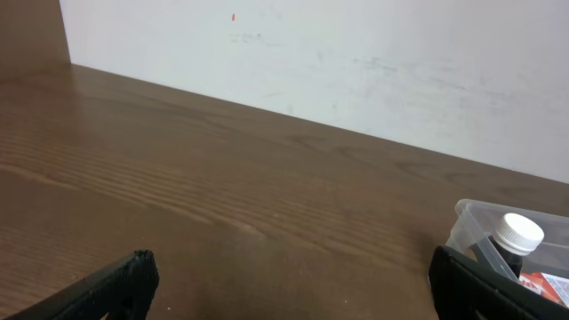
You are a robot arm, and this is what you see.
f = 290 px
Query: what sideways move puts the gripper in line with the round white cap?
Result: Right 7.4in.
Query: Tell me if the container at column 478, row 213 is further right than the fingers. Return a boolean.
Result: True
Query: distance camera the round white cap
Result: About 9.1in.
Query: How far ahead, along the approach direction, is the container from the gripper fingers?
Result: About 6.1in.
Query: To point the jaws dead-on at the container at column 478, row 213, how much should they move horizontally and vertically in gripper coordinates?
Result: Right 7.3in; down 3.7in.
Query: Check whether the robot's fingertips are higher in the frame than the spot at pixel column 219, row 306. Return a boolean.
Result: True.
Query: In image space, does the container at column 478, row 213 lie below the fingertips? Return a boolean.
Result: False.
